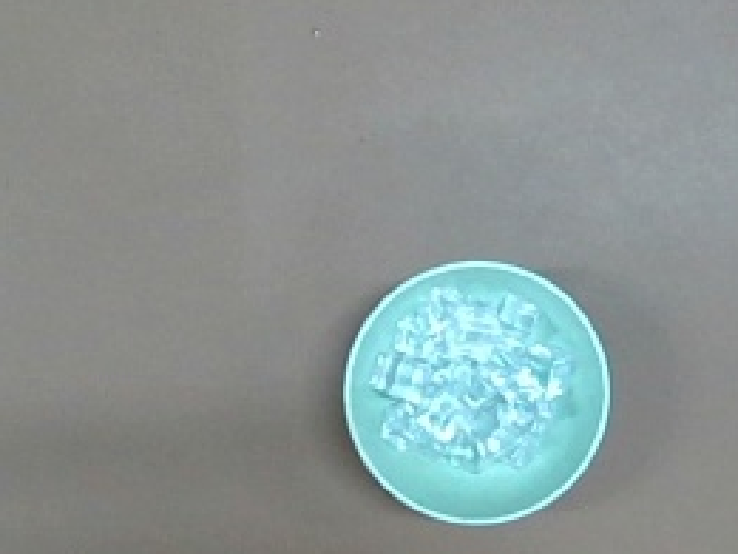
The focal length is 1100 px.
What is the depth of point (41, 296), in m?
0.604
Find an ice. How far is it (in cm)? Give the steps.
Location: (472, 384)
Opposite edges: (385, 349), (558, 402)
Span in pixels = √((558 − 385)² + (402 − 349)²) = 181 px
Real span ≈ 9.6 cm
Distance from the camera = focal length × real span / span in pixels = 1100 × 9.6 / 181 = 58.3 cm
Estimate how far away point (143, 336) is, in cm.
60.6
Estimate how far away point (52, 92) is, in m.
0.591
